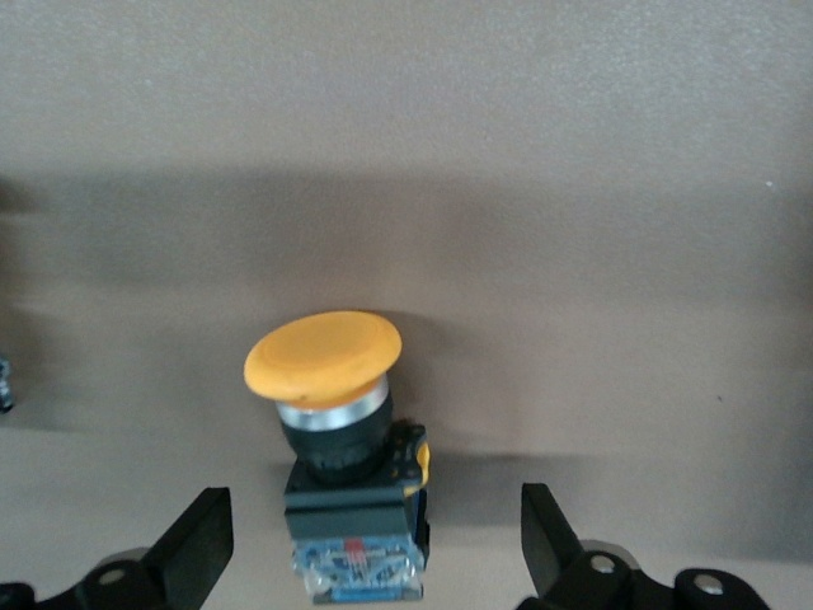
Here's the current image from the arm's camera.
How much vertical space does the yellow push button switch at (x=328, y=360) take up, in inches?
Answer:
around 1.2 in
